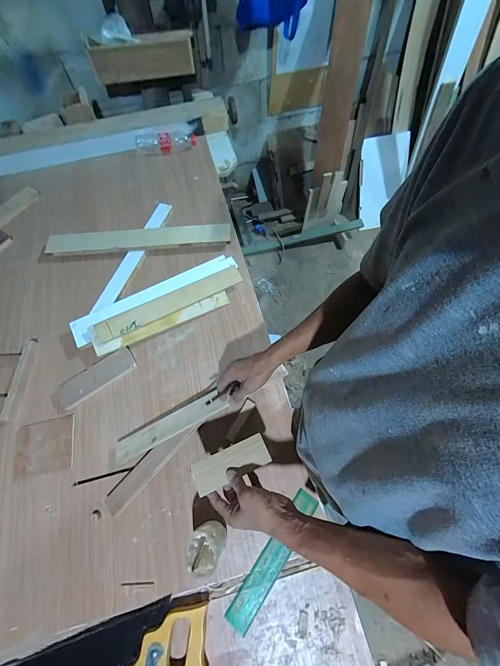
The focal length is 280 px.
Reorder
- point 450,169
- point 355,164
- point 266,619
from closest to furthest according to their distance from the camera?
1. point 450,169
2. point 266,619
3. point 355,164

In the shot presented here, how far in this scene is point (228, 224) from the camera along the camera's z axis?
865 mm

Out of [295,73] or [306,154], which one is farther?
[306,154]

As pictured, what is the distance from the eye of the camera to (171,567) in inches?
21.21

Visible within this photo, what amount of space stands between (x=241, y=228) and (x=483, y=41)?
1.411 metres

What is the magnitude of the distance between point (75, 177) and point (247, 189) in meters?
1.122

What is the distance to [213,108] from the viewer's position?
1.110 m

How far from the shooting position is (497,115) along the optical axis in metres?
0.188

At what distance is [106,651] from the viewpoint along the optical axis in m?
0.489

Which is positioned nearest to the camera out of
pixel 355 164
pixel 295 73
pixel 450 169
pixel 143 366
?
pixel 450 169

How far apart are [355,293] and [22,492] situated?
794 millimetres

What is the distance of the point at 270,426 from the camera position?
0.638 meters

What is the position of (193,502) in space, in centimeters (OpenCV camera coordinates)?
(-11.8, 35.4, 58.3)

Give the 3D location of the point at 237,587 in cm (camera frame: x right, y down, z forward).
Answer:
(-2.3, 47.5, 52.2)

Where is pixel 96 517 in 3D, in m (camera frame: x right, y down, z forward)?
(-0.311, 0.373, 0.566)

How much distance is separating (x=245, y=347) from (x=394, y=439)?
50.1 centimetres

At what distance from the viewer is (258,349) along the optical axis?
727 mm

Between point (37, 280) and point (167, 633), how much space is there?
104.2cm

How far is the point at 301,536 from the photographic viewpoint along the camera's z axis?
1.244 ft

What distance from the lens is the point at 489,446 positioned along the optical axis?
16.6cm

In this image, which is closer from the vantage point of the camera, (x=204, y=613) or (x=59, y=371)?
(x=204, y=613)

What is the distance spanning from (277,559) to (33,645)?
1.500 feet

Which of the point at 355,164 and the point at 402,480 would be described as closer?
the point at 402,480
